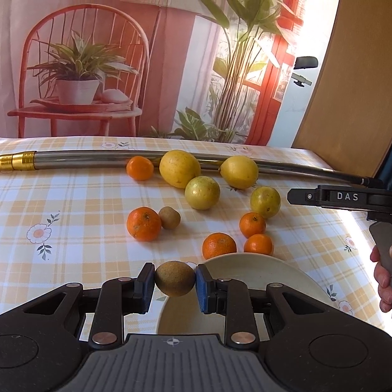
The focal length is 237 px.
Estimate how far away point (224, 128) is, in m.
0.789
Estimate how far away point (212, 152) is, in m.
0.475
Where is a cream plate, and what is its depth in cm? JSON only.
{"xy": [265, 271], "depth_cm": 23.8}
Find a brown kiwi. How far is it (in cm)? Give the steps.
Location: (175, 278)
Edges: (172, 297), (177, 261)
Size in pixels = √((177 − 172)² + (297 − 261)²) = 36 px
Real size ≈ 2.1 cm
Distance = focal length × real size ÷ size in pixels = 237 × 2.1 ÷ 36 = 13.8 cm
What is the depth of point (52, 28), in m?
0.456
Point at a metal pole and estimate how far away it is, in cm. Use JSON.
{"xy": [84, 156], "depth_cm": 33.9}
